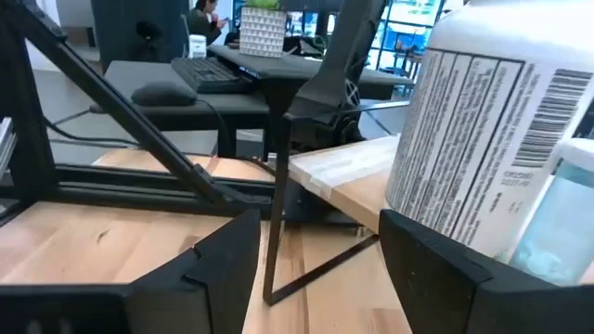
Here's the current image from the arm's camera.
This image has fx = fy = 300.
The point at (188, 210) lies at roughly 39.0 cm from the camera.
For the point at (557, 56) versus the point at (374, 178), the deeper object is the point at (374, 178).
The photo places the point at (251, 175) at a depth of 50.4 cm.
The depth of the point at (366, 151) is 24.6 cm.
